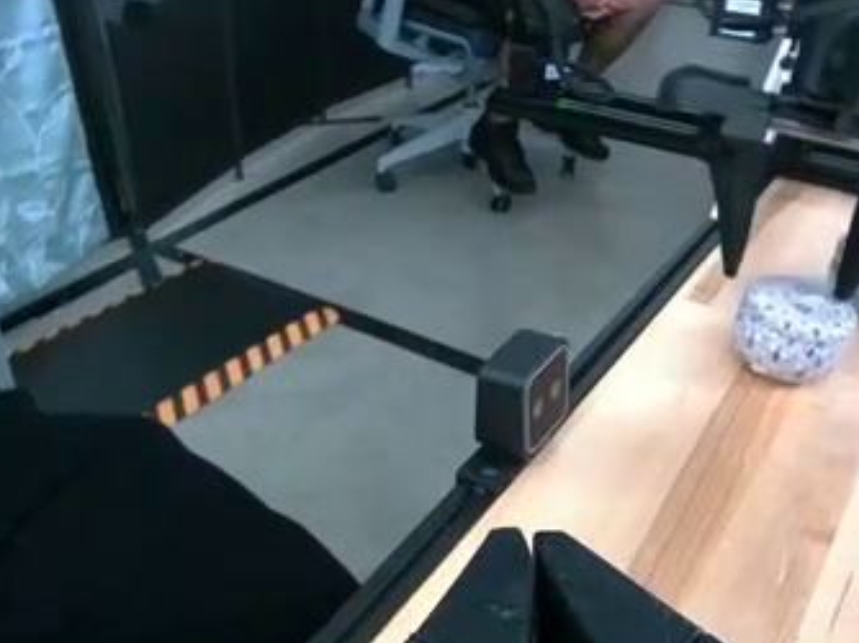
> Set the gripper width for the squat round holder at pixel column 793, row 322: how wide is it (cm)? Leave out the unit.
5.8
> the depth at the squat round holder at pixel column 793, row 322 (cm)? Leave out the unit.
44.7
